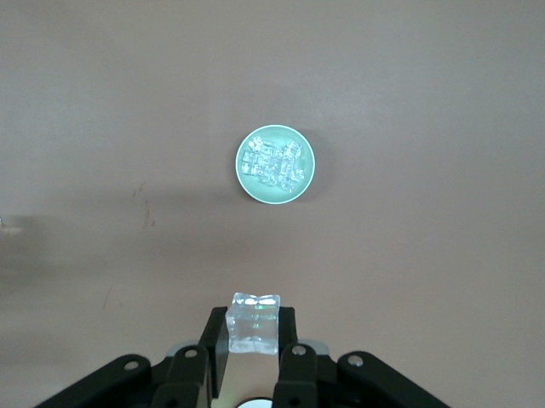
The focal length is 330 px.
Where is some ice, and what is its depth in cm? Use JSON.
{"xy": [252, 314], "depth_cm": 15.7}
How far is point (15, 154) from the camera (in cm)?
61.9
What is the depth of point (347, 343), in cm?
68.2
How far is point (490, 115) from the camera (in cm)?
58.6
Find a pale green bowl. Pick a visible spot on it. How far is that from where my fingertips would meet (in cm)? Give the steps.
Where the fingertips would meet: pixel (252, 325), depth ≈ 16.4 cm
Pale green bowl: pixel (281, 135), depth ≈ 58.4 cm
Ahead = object depth - fingertip depth = 58.4 - 16.4 = 42.0 cm
Right of the fingertips ≈ 2.3 cm
Down from the fingertips ≈ -18.4 cm
Total distance = sqrt(ahead^2 + right^2 + down^2) = sqrt(42.0^2 + 2.3^2 + (-18.4)^2) = 45.9 cm
